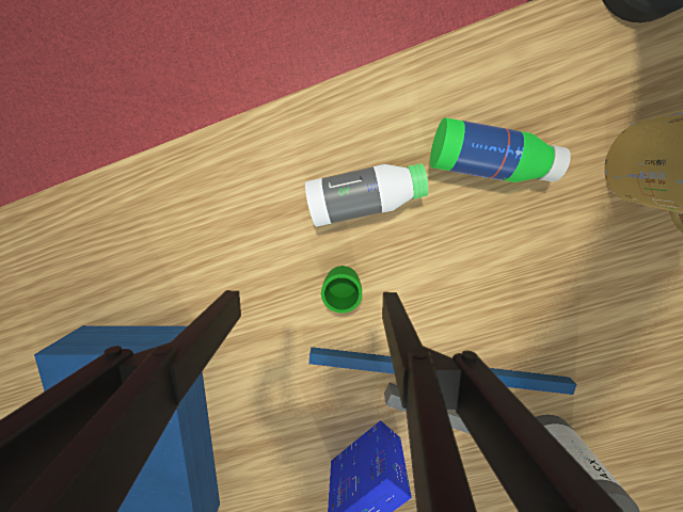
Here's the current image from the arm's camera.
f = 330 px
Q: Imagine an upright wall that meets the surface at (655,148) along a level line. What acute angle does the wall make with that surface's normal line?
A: Approx. 88°
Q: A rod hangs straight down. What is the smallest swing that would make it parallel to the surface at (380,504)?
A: Approx. 90°
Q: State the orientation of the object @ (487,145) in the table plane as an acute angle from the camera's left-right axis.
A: Approx. 10°
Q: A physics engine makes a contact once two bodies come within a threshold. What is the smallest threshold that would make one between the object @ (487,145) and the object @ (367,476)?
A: Approx. 293 millimetres
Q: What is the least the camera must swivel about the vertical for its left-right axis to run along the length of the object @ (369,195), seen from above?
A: Approx. 12°
